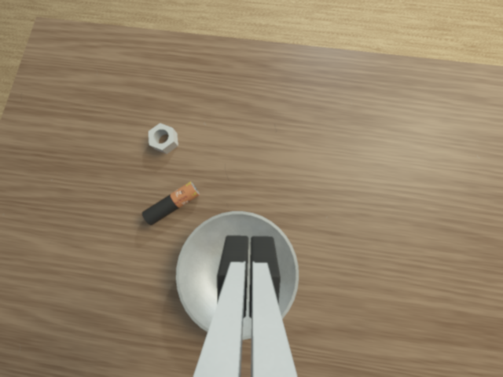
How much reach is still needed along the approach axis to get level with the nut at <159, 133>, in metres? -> 0.235 metres.
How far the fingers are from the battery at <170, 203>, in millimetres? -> 210 millimetres.
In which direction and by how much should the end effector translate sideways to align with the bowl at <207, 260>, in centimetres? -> 5.4 centimetres left.
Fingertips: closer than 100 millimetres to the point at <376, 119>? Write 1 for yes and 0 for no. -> 0
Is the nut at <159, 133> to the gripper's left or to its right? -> Left.
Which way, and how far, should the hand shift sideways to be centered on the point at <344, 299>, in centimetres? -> 11.2 centimetres right.
